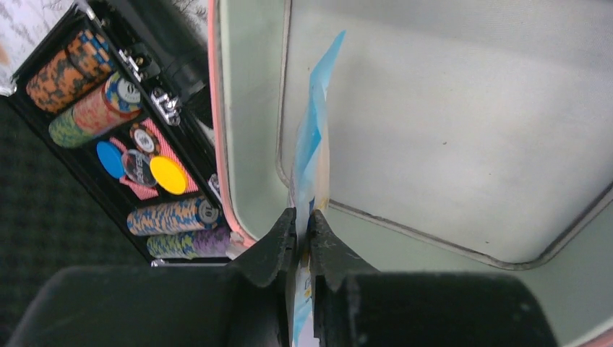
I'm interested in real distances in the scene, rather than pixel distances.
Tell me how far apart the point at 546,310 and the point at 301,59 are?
0.248 meters

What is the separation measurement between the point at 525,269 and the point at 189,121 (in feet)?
1.067

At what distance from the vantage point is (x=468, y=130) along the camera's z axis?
21.2cm

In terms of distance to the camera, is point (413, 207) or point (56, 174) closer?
point (413, 207)

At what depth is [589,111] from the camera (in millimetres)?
178

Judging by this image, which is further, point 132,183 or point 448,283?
point 132,183

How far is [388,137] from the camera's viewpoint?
23.9cm

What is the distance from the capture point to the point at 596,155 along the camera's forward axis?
0.622ft

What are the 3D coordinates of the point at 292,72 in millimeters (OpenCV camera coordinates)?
(-12, -80, 239)

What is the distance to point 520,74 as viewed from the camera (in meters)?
0.182

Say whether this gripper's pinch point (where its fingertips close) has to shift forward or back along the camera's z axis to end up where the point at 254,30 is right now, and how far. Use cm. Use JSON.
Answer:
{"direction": "forward", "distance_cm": 3.6}

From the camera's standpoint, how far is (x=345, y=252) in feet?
0.300

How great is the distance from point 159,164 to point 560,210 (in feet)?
1.208

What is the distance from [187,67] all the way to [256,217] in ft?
0.431

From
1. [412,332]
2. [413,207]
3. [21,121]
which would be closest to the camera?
[412,332]

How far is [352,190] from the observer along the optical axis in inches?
11.27

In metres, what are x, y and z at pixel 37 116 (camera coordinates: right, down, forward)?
(-0.320, -0.072, 0.364)

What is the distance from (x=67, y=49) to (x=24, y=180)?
0.635 feet

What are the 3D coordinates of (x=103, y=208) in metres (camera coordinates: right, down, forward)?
(-0.287, 0.044, 0.431)

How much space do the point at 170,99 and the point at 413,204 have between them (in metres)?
0.234

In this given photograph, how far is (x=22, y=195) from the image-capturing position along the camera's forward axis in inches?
14.74

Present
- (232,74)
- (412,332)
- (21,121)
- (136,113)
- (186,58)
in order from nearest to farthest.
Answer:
(412,332), (232,74), (186,58), (136,113), (21,121)

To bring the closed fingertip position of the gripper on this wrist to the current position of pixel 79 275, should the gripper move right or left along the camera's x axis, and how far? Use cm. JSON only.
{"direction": "left", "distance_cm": 2.3}

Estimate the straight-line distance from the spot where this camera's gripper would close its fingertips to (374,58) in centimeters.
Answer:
12.5

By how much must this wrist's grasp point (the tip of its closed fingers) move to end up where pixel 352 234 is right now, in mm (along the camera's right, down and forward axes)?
(43, 34, 135)

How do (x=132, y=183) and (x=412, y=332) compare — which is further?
(x=132, y=183)

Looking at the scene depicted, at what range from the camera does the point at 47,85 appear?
31.6 centimetres
